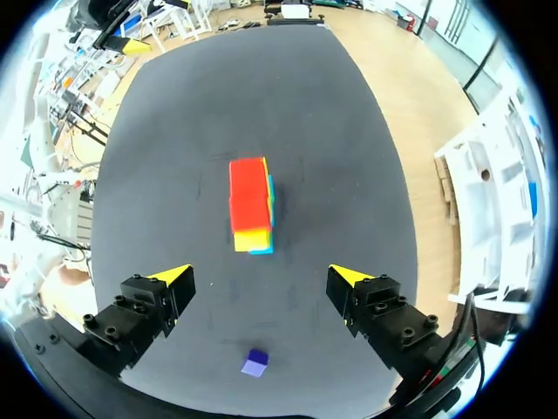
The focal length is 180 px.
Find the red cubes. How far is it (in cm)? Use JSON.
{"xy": [247, 194], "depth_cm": 14.9}
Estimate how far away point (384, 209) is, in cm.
24.7
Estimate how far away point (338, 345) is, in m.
0.208
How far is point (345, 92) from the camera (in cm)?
29.9
